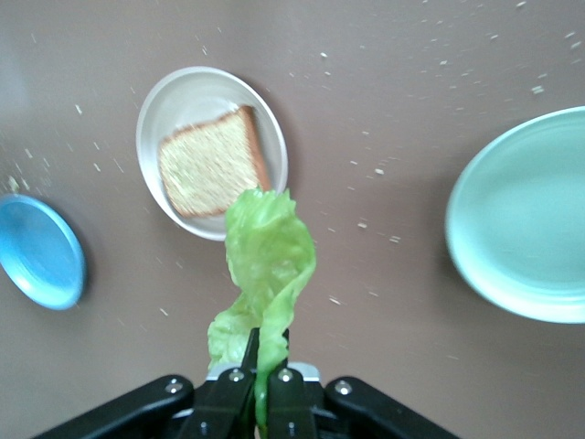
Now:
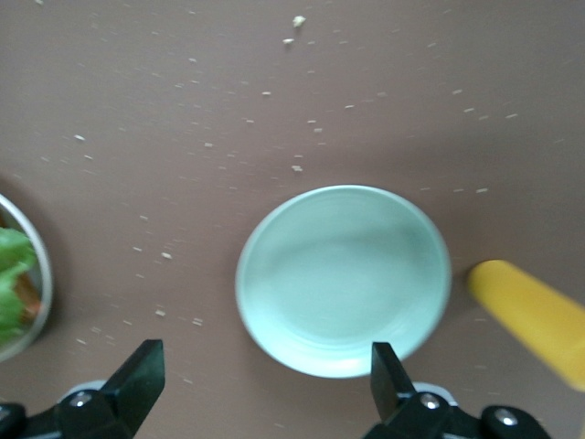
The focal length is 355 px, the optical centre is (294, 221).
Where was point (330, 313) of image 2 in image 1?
[540, 252]
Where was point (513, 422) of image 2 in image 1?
on the gripper
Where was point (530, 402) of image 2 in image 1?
out of view
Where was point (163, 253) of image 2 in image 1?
[376, 169]
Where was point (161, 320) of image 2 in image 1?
[361, 232]
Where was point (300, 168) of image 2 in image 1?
[541, 89]
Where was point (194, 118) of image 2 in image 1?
[434, 35]
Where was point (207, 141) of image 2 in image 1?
[443, 59]
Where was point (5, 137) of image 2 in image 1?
[265, 55]
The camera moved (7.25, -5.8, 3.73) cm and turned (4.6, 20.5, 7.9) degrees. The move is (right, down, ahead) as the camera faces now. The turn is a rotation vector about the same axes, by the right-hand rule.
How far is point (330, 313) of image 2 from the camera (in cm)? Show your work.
Match in image 1: (540, 252)
Lens distortion: small
With the camera's turn undone = (540, 252) rotated by (-4.6, -20.5, -7.9) degrees = (388, 253)
Parallax in y = 253 - 313 = -60 px
Pixels from centre = 253 - 221 = 32 px
Depth = (focal length * move down - pixels from centre * move ahead) / parallax = (355 * (-5.8) - 32 * 3.73) / (-60) = (-2059 - 119.36) / (-60) = -2178.36 / (-60) = 36.3 cm
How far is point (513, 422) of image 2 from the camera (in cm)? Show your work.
Match in image 1: it moves with the camera, so can't triangulate
Depth ≈ 9.2 cm
